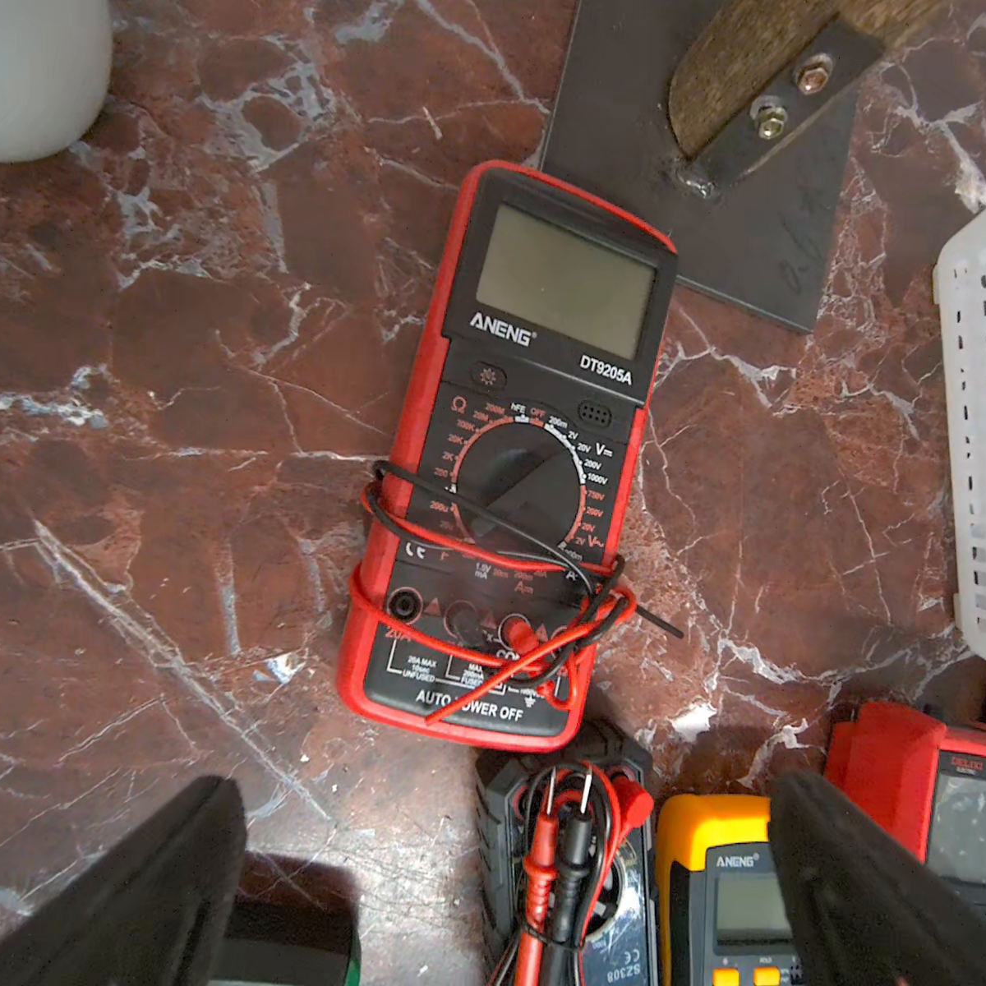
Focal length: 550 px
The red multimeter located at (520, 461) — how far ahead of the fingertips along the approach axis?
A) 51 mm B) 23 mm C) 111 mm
C
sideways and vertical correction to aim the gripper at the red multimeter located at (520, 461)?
Right by 6 mm, up by 11 mm
